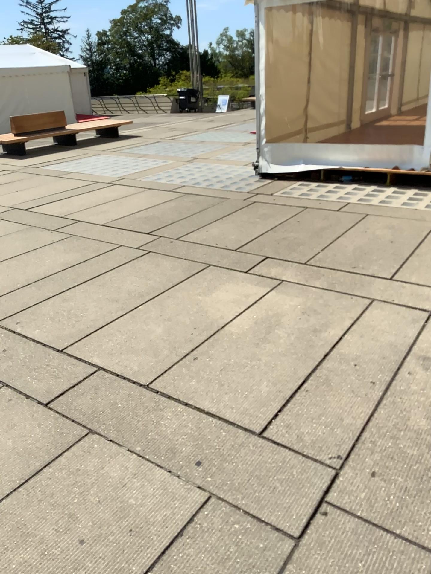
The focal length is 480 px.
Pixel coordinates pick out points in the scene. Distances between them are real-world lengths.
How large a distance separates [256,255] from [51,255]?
2.01 metres

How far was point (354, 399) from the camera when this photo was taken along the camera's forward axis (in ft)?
8.21

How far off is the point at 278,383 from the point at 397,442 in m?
0.69

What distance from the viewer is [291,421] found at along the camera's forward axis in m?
2.36

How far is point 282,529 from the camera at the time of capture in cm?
181

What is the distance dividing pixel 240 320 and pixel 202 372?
660 millimetres

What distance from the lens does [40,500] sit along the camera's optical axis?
6.54ft

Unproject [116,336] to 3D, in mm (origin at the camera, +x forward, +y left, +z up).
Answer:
(3252, 669, -381)

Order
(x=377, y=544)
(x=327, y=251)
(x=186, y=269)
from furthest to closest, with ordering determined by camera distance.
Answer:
1. (x=327, y=251)
2. (x=186, y=269)
3. (x=377, y=544)

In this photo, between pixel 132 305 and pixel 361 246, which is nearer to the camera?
pixel 132 305

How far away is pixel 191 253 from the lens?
15.2ft

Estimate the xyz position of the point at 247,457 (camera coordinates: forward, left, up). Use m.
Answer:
(2.17, -0.15, -0.81)

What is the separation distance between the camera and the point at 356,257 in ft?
14.3

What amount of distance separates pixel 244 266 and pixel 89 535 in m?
2.77

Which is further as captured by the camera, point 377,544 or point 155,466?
point 155,466

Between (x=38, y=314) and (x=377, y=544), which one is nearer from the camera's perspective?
(x=377, y=544)

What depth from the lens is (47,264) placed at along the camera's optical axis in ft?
14.7

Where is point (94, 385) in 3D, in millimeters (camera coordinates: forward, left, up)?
(2744, 694, -606)

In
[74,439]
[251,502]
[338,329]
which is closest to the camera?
[251,502]

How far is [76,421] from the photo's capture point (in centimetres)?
245

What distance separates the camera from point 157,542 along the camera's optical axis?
5.87 feet

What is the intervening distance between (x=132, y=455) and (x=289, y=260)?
2.61 m

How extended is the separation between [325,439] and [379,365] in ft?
2.44
